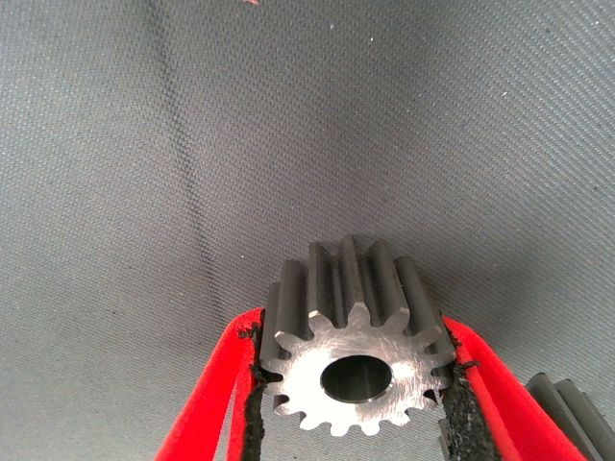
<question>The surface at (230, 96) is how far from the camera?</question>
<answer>About 73 mm</answer>
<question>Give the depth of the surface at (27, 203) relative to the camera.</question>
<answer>About 83 mm</answer>
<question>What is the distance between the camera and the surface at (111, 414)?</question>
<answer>About 125 mm</answer>
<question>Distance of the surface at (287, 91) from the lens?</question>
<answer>About 73 mm</answer>
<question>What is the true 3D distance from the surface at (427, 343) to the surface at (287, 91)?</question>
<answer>About 56 mm</answer>
